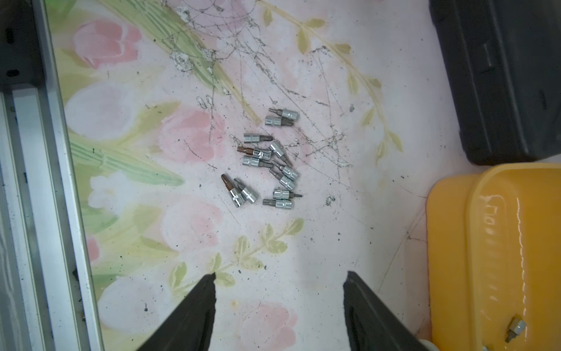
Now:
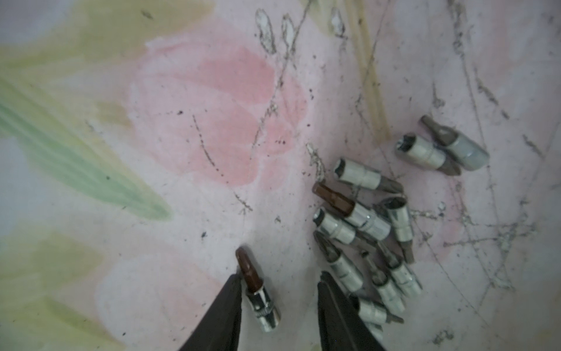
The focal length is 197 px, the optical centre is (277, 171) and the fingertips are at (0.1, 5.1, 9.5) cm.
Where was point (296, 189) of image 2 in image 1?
[231, 153]
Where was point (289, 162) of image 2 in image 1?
[225, 144]
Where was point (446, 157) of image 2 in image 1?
[282, 119]
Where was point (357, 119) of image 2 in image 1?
[246, 119]
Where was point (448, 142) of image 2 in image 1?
[281, 114]
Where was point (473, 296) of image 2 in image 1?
[333, 175]
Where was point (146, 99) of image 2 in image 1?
[165, 139]
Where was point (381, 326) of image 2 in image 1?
[290, 200]
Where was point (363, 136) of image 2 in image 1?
[250, 124]
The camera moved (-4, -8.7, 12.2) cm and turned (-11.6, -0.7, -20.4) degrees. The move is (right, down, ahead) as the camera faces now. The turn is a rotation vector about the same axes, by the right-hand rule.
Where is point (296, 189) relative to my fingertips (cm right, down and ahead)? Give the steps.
Same point in image 1: (231, 153)
Lens distortion: small
With the camera's turn undone = (231, 153) rotated by (11.6, 0.7, 20.4) degrees = (248, 97)
Parallax in y = 97 - 189 = -92 px
Pixels from centre = 97 - 171 = -74 px
Depth = (focal length × move down - pixels from centre × move ahead) / parallax = (197 × (-8.7) - (-74) × 12.2) / (-92) = (-1713.9 - (-902.8)) / (-92) = -811.1 / (-92) = 8.8 cm
Right of the camera = (x - centre x) × depth / focal length = (296 - 277) × 8.8 / 197 = 0.8 cm
Down from the camera = (y - centre y) × depth / focal length = (189 - 171) × 8.8 / 197 = 0.8 cm
Offset = (right, down, depth) - fingertips = (0.8, 0.8, 8.8) - (0.1, 5.1, 9.5) = (0.7, -4.3, -0.7) cm
Would closing now pinch that exact spot? no
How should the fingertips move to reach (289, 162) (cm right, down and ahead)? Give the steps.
Same point in image 1: (225, 144)
Lens distortion: small
With the camera's turn undone = (225, 144) rotated by (11.6, 0.7, 20.4) degrees = (245, 85)
Parallax in y = 85 - 162 = -77 px
Pixels from centre = 85 - 171 = -86 px
Depth = (focal length × move down - pixels from centre × move ahead) / parallax = (197 × (-8.7) - (-86) × 12.2) / (-77) = (-1713.9 - (-1049.2)) / (-77) = -664.7 / (-77) = 8.6 cm
Right of the camera = (x - centre x) × depth / focal length = (289 - 277) × 8.6 / 197 = 0.5 cm
Down from the camera = (y - centre y) × depth / focal length = (162 - 171) × 8.6 / 197 = -0.4 cm
Offset = (right, down, depth) - fingertips = (0.5, -0.4, 8.6) - (0.1, 5.1, 9.5) = (0.4, -5.5, -0.9) cm
Would closing now pinch that exact spot? no
